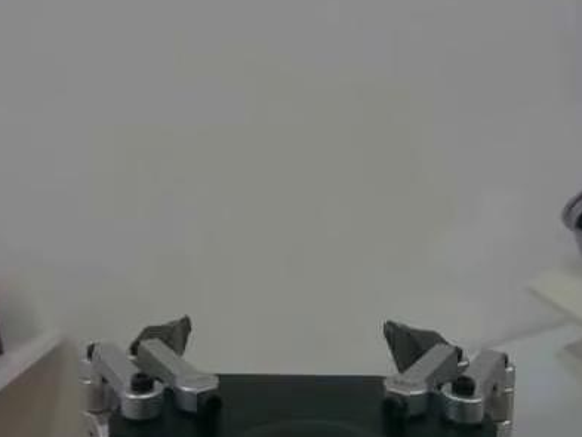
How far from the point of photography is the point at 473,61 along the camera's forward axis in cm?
61.8

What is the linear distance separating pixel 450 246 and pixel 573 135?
0.205 metres

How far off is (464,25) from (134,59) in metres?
0.428

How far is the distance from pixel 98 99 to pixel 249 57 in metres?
0.214

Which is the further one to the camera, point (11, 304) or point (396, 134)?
point (11, 304)

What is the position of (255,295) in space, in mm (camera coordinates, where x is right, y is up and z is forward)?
(-50, -107, 679)

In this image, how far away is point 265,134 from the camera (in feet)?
2.117

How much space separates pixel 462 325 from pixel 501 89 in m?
0.312

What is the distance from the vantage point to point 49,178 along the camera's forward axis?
66.8 cm

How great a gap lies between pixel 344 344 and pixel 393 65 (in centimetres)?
37.8

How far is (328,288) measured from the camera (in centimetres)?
67.2

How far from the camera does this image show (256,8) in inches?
24.45

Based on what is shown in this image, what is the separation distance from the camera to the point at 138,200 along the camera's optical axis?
66.7cm

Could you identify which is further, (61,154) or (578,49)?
(61,154)

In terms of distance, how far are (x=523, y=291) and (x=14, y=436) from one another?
0.781 m

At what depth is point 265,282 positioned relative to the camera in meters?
0.676

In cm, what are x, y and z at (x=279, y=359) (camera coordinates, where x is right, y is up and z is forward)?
(-1.8, -19.8, 69.2)

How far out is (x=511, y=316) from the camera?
0.663 meters

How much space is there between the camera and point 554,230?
2.121 ft

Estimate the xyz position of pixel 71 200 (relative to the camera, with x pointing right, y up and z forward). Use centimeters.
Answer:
(-30.9, 2.5, 67.2)
